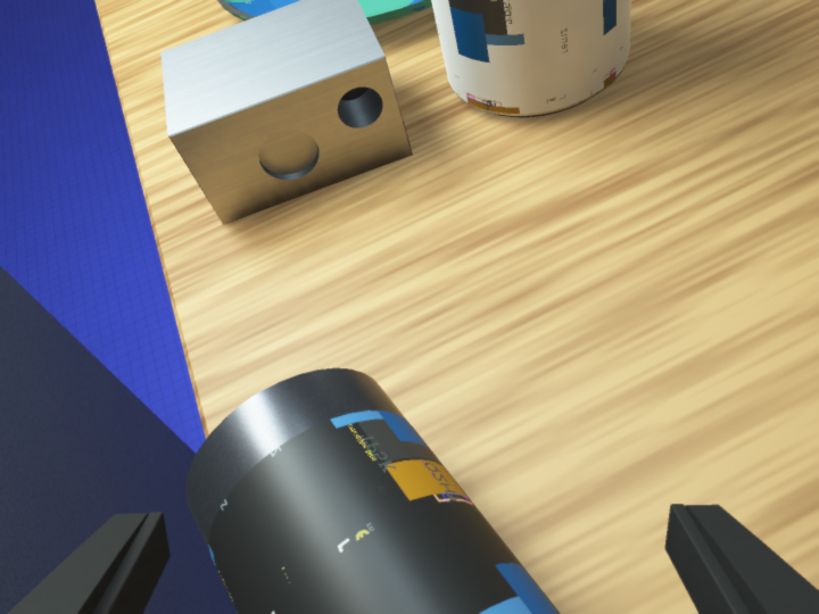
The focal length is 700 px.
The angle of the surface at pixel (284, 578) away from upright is 64 deg.
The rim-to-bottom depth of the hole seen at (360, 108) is 0.019 meters.
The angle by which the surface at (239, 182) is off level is 90 deg.
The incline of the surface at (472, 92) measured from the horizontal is 90 deg.
